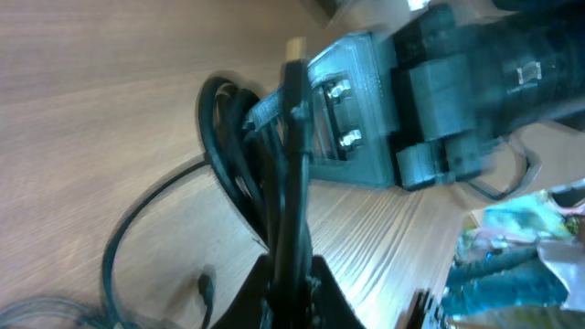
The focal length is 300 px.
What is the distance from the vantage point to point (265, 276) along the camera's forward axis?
7.6cm

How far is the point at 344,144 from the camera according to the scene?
0.430 ft

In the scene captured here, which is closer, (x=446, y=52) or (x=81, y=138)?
(x=446, y=52)

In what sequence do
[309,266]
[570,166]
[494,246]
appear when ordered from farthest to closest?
1. [494,246]
2. [570,166]
3. [309,266]

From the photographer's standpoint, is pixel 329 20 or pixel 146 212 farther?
pixel 329 20

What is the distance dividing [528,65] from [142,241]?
0.307m

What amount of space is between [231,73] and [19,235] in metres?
0.301

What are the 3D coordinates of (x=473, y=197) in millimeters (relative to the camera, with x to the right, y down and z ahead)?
(485, 88, 794)

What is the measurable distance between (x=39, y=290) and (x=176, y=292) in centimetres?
10.2

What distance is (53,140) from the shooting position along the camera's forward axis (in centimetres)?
25.8

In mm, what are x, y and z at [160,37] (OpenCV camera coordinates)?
(-168, -162, 373)

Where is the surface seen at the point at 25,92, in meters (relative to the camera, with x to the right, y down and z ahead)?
(-0.236, -0.064, 0.258)

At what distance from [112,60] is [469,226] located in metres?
0.848

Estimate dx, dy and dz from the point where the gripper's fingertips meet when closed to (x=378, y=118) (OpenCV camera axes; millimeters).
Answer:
(37, -54, 31)

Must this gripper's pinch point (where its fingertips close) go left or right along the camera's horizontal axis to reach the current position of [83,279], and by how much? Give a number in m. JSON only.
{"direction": "left", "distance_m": 0.168}

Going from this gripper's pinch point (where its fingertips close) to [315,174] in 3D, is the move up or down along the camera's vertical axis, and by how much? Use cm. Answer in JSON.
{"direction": "up", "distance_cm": 3.0}

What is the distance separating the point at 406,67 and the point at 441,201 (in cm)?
68.6

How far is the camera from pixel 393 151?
4.95 inches

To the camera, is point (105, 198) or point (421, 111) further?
point (105, 198)

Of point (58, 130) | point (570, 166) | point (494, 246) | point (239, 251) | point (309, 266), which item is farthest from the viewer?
point (494, 246)

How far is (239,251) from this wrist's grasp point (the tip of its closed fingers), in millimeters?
252

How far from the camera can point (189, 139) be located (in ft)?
1.133

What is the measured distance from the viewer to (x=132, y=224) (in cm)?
27.3

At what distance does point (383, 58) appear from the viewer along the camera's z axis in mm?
128

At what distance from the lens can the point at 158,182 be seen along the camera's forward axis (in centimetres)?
30.4

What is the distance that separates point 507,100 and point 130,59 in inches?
14.11

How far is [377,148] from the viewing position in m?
0.126
